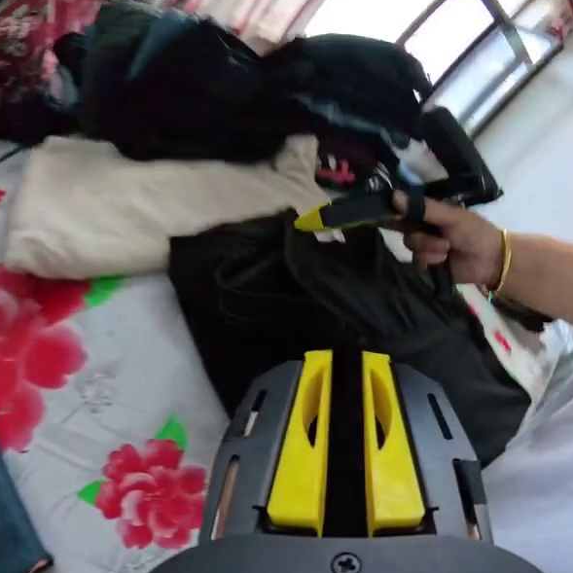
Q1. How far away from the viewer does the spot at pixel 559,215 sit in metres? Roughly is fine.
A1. 1.37

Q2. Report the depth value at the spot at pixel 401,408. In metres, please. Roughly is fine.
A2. 0.08

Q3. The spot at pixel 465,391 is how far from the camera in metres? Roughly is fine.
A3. 0.33

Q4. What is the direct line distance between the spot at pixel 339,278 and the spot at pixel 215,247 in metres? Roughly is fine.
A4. 0.19

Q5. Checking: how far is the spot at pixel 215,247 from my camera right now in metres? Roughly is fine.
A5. 0.28

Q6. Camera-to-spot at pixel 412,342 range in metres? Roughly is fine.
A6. 0.37

